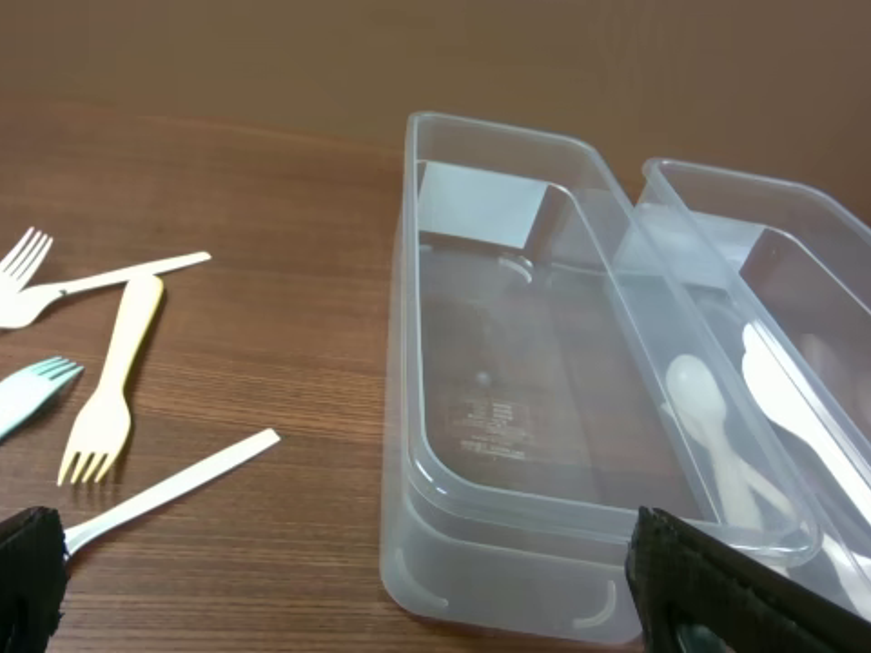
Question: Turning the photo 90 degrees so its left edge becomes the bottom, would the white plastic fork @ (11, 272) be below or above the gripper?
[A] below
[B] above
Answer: A

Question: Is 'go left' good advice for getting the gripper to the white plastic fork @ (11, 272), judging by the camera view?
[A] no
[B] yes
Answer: B

